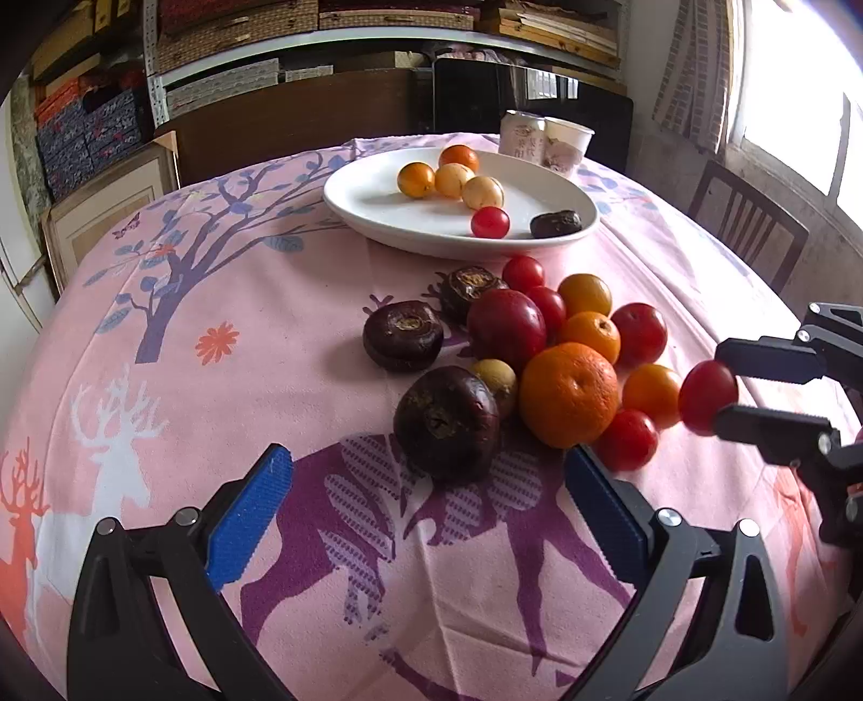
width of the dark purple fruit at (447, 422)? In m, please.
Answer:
Approximately 0.043 metres
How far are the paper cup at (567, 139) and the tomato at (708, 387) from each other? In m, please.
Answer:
Approximately 0.411 metres
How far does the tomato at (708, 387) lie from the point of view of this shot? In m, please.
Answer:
Approximately 0.092 metres
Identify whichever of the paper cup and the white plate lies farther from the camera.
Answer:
The paper cup
